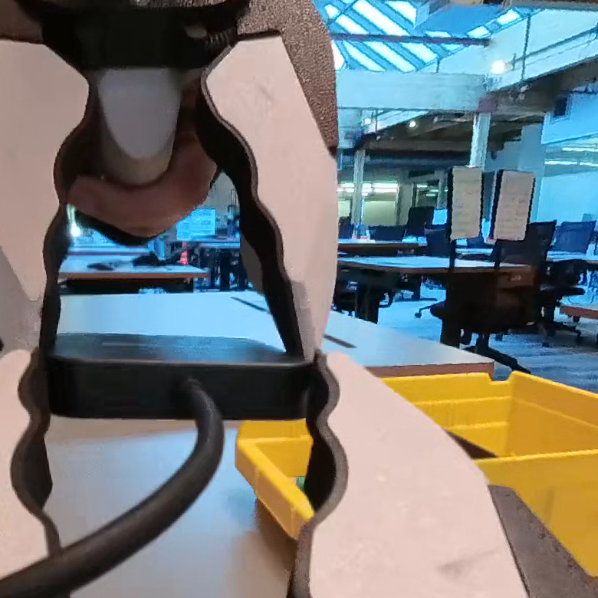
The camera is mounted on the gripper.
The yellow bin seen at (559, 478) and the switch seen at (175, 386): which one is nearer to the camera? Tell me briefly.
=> The switch is closest.
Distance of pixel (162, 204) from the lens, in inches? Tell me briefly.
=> Somewhere near 9.1 inches.
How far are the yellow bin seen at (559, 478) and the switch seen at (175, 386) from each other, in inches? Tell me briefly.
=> Roughly 14.1 inches in a straight line.
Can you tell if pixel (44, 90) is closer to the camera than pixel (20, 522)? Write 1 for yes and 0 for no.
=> 0
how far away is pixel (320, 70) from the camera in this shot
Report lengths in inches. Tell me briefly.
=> 7.3 inches, roughly.
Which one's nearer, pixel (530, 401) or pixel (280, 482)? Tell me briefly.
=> Pixel (280, 482), it seems.
